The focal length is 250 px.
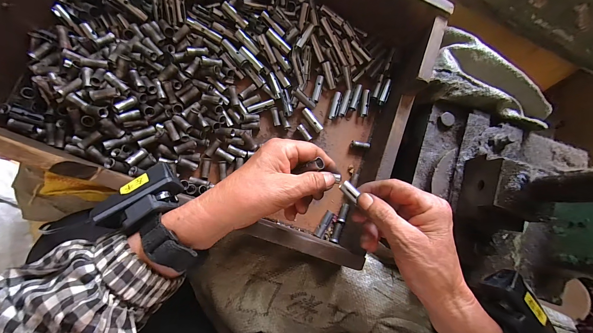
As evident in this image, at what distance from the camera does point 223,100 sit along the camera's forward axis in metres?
0.319

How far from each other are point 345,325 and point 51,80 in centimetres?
45.1

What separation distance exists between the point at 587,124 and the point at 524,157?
10.37 inches

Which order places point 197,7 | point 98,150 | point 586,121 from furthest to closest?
point 586,121 → point 197,7 → point 98,150

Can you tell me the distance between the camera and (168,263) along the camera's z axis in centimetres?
20.2

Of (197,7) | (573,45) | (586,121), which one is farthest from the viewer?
(586,121)

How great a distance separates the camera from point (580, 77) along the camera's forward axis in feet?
1.537

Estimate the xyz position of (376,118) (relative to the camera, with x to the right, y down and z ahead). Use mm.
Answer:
(116, -69, 362)

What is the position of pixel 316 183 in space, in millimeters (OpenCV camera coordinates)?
(18, 16, 230)

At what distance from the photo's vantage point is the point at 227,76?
0.318 metres

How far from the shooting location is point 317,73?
34.9 centimetres

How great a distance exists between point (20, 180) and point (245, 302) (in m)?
0.331

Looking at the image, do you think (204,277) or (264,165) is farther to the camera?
(204,277)

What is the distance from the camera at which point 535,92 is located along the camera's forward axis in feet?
1.079

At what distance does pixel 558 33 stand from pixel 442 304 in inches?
19.12

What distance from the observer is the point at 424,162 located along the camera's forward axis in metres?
0.331

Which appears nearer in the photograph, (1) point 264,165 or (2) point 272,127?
(1) point 264,165

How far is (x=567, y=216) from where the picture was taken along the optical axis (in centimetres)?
30.4

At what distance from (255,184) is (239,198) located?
1.7 centimetres

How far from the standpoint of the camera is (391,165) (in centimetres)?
30.1

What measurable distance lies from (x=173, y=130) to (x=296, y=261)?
0.227 meters

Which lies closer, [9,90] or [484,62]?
[9,90]

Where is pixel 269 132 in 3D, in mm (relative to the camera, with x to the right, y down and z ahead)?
(-37, -47, 340)
